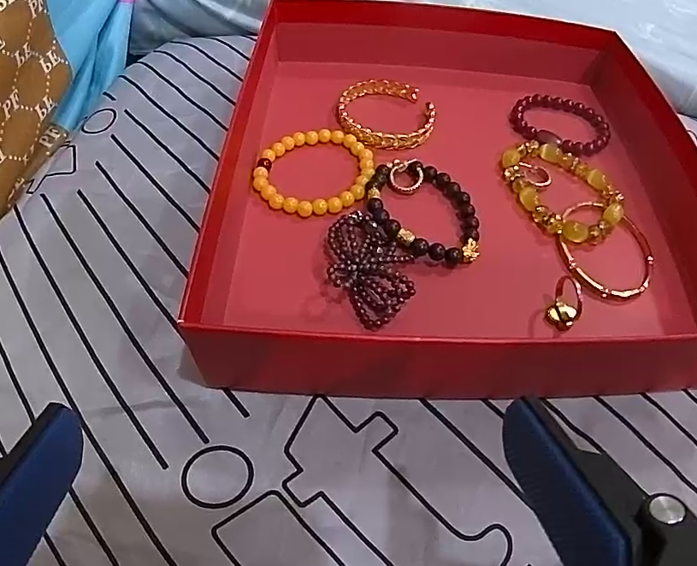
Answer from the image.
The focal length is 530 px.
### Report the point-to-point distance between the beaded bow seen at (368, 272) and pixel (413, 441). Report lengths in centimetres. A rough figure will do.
7

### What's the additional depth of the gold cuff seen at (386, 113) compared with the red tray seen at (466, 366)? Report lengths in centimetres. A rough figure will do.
13

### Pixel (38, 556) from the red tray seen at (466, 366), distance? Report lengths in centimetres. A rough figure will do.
17

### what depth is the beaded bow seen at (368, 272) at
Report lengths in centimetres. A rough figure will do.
23

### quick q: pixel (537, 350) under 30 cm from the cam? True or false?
True

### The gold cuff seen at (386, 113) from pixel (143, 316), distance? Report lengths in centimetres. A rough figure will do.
18

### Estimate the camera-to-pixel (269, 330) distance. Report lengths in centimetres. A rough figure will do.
16

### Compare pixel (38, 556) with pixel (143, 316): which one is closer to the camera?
pixel (38, 556)

